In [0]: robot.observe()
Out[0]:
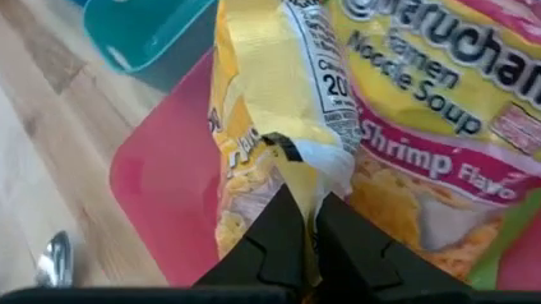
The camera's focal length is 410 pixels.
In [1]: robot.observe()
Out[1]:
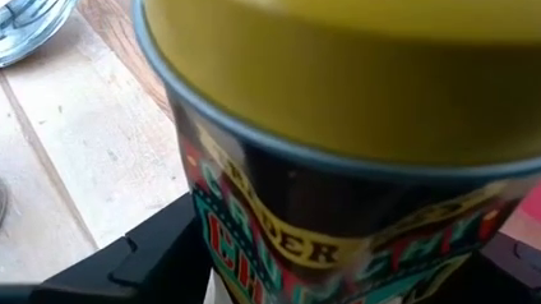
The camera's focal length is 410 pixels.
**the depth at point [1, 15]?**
177 millimeters.

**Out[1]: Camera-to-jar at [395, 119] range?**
39 millimeters.

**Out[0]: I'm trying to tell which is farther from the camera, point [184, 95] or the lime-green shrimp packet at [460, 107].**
Point [184, 95].

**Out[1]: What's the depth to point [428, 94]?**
37 millimeters.

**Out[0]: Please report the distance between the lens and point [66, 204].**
317 millimeters.

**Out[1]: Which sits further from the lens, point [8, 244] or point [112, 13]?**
Point [112, 13].

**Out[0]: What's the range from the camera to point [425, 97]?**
159 millimeters.

